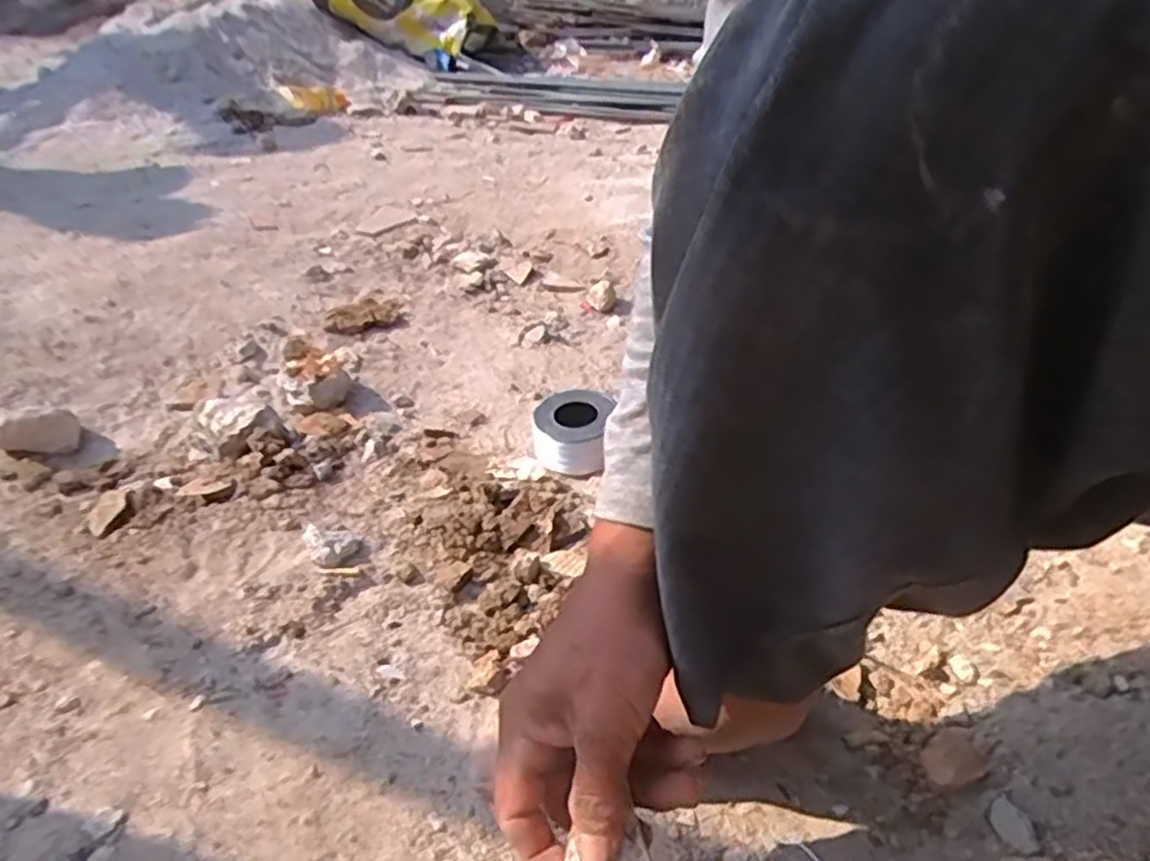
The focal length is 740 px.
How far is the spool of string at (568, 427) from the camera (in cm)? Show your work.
Edge pixels: (573, 389), (573, 477)
Real size ≈ 8.7 cm
Size in the image = 477 − 389 = 88 px
Depth = focal length × real size ÷ size in the image = 740 × 8.7 ÷ 88 = 73.2 cm
